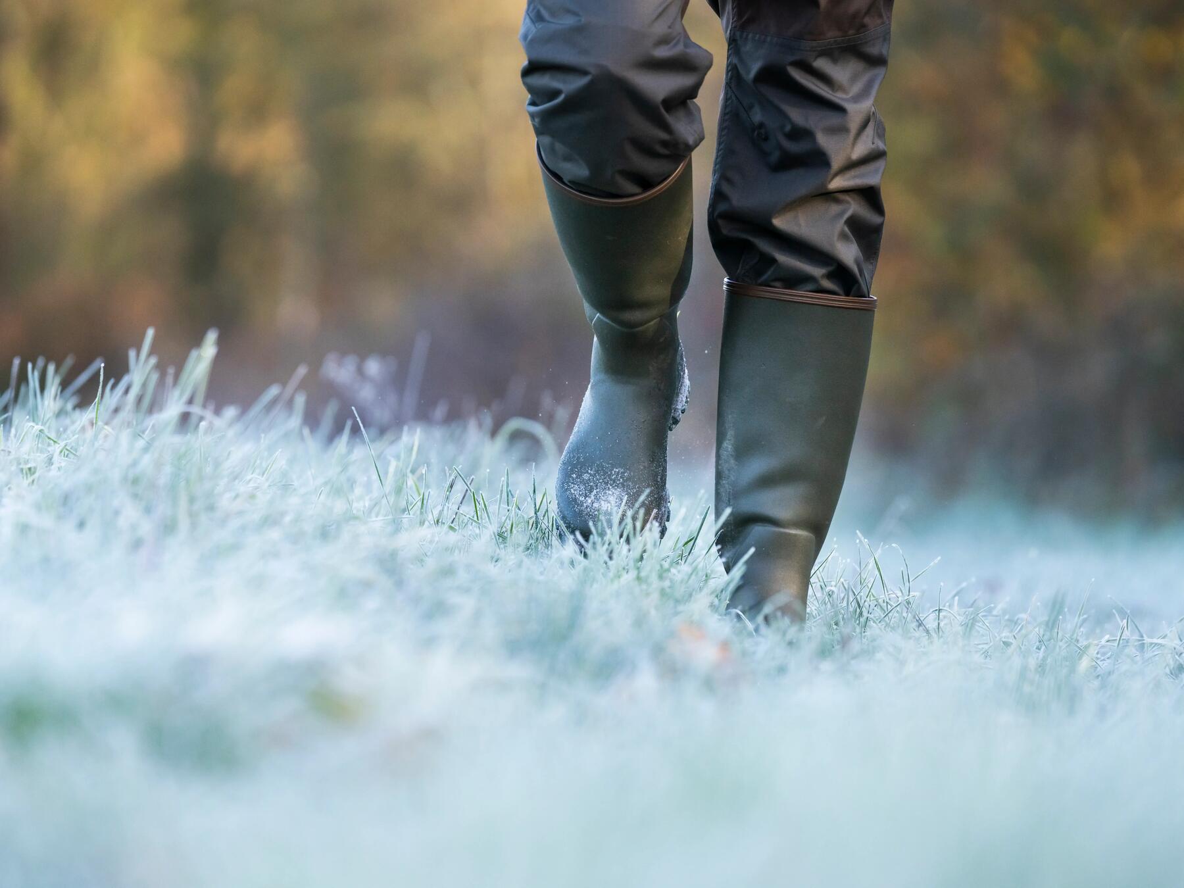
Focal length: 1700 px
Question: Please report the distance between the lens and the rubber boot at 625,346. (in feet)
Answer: Approx. 5.8ft

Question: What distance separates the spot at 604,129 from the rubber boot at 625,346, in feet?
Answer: Approx. 0.9ft

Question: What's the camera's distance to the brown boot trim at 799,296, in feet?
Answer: Approx. 5.5ft

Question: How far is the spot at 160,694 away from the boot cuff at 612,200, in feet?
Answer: Approx. 2.3ft

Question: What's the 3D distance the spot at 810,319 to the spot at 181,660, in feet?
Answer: Approx. 2.4ft

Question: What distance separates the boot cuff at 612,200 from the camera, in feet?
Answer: Approx. 5.4ft

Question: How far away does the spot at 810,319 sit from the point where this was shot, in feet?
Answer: Approx. 5.5ft

